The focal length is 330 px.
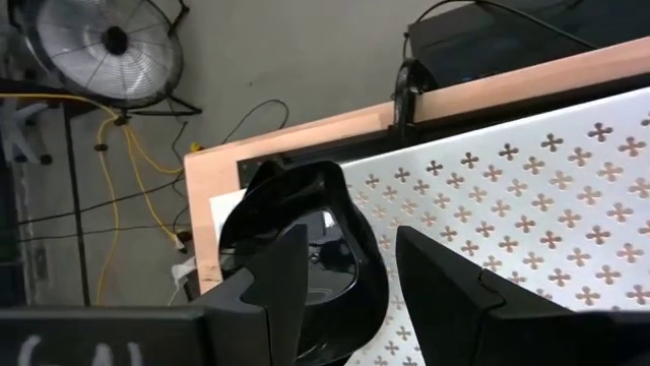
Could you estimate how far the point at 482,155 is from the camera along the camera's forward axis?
144 mm

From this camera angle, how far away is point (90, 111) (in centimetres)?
202.0

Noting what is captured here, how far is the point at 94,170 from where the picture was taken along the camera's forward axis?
6.668 feet

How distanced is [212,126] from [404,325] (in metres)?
1.547

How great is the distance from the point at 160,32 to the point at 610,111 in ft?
5.546

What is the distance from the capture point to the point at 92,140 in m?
2.027

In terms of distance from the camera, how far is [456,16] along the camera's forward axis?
596 millimetres

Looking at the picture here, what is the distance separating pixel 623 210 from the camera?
123 millimetres

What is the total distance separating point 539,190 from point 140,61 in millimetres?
1581

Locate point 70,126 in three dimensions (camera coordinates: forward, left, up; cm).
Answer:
(214.2, 169.1, 38.9)

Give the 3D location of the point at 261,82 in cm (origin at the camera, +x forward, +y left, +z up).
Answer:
(141.4, 28.3, 44.2)

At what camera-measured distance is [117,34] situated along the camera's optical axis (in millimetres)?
1322

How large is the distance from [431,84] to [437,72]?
349 mm

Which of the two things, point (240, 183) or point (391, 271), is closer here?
point (391, 271)

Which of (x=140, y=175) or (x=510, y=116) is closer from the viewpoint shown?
(x=510, y=116)

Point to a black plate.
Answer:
(333,266)

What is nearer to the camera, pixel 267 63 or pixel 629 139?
pixel 629 139

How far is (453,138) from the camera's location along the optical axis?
0.150m

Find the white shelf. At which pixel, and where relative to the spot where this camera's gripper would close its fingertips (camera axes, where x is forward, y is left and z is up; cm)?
[528,193], offset (2.7, -7.4, 1.6)
